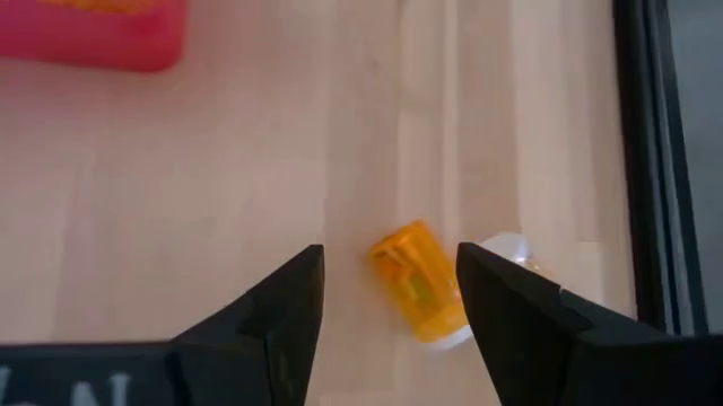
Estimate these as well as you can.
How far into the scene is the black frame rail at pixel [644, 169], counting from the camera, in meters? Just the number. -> 0.283
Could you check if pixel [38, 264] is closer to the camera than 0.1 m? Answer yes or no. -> no
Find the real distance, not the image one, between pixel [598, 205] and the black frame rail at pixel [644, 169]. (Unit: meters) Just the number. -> 0.053
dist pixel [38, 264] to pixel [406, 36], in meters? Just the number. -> 0.252
